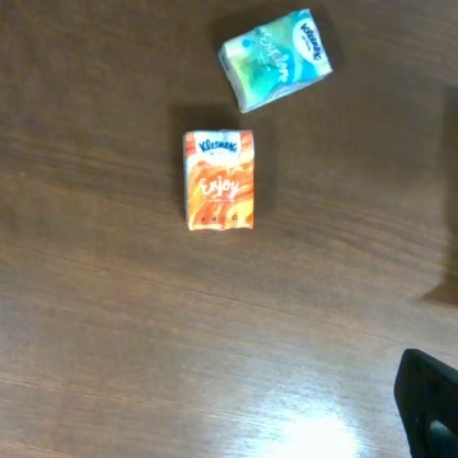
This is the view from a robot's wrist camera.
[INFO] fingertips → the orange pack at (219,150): 23.3 cm.
